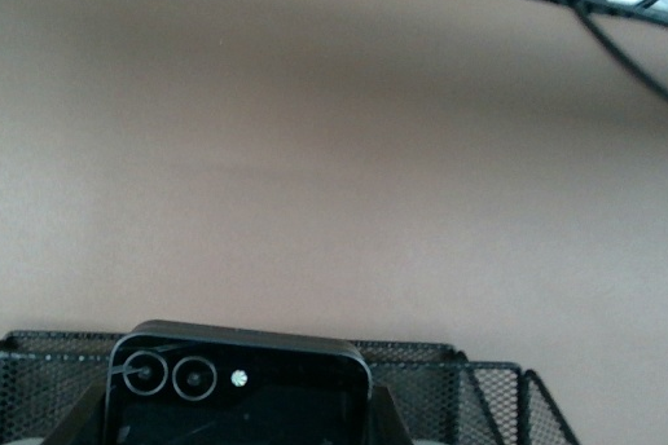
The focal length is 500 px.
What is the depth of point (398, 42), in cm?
30.5
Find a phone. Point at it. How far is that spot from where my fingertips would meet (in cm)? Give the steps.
Where the fingertips would meet: pixel (241, 405), depth ≈ 16.4 cm
Phone: pixel (236, 424), depth ≈ 13.4 cm
Ahead = object depth - fingertip depth = 13.4 - 16.4 = -3.0 cm
Right of the fingertips ≈ 0.0 cm
Down from the fingertips ≈ -0.6 cm
Distance = sqrt(ahead^2 + right^2 + down^2) = sqrt((-3.0)^2 + 0.0^2 + (-0.6)^2) = 3.1 cm
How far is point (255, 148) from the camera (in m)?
0.283
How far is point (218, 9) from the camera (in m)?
0.290
